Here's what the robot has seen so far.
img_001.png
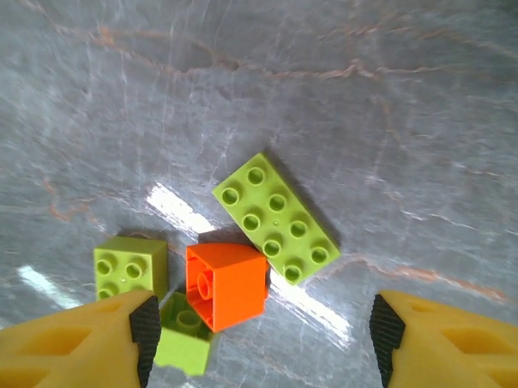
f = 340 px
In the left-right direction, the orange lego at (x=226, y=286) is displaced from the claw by 1.7 cm left.
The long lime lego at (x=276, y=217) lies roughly 7.1 cm from the fingertips.
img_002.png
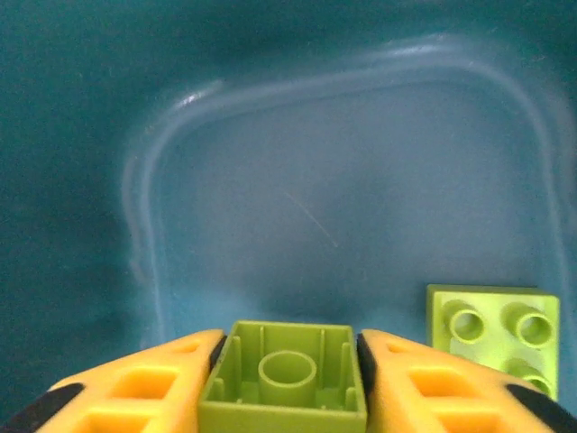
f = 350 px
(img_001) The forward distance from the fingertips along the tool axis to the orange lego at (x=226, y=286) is 4.7 cm.
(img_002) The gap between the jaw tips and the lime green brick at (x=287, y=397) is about 2.0 cm.
